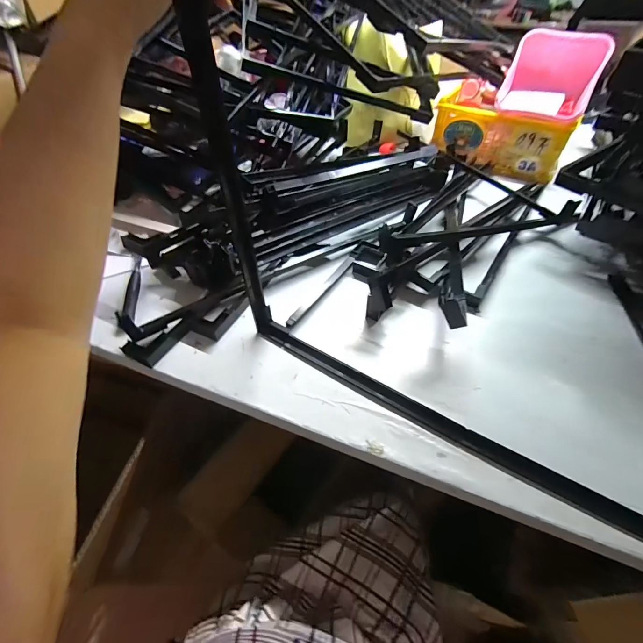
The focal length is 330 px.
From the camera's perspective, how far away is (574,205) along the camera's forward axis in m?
0.68

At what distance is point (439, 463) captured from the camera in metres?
0.42

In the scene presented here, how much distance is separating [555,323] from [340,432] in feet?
1.65

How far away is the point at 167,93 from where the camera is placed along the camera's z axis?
74.4 centimetres

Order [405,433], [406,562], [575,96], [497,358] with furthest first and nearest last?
[575,96], [497,358], [406,562], [405,433]

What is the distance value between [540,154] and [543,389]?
623mm

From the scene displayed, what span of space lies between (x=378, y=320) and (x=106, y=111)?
0.45 m

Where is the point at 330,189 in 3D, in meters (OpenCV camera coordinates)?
(0.020, -0.303, 0.765)

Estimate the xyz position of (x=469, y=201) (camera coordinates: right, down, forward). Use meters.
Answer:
(0.383, -0.309, 0.857)

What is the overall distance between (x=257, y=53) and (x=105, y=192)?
1.01 metres

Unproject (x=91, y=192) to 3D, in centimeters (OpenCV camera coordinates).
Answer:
(-17.3, -9.7, 25.0)

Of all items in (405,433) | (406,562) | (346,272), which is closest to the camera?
(405,433)

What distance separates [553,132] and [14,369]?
109.3 centimetres

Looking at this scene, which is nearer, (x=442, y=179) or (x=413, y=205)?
(x=413, y=205)

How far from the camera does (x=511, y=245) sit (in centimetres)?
70.1

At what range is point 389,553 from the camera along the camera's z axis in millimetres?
541

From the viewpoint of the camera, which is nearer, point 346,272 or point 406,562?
point 406,562

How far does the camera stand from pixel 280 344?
54.4cm

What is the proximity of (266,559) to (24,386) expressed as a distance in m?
0.52

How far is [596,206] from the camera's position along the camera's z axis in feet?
2.15

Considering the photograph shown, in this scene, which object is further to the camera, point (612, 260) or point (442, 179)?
point (442, 179)

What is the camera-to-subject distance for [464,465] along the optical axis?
1.376 ft

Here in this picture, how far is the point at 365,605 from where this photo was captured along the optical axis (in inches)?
19.18
